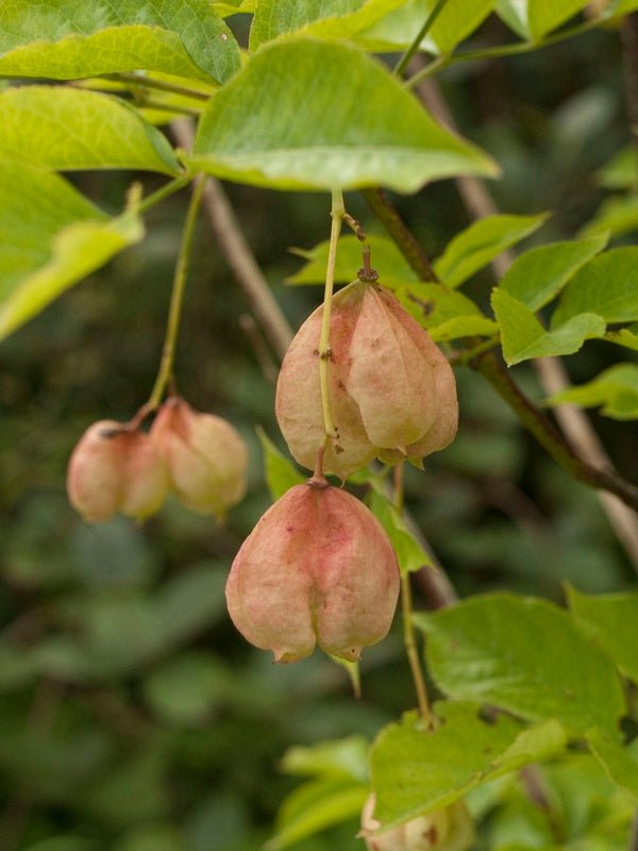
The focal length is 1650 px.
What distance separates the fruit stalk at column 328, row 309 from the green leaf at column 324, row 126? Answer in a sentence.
My estimate is 42 mm.
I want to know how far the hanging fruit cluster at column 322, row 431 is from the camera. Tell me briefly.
About 297 mm.
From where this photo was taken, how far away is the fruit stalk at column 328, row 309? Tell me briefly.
289 mm, roughly.
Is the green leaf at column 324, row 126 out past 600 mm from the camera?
No
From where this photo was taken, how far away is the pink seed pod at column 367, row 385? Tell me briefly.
Approximately 297 mm.
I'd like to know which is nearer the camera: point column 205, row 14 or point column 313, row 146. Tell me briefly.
Point column 313, row 146, it seems.
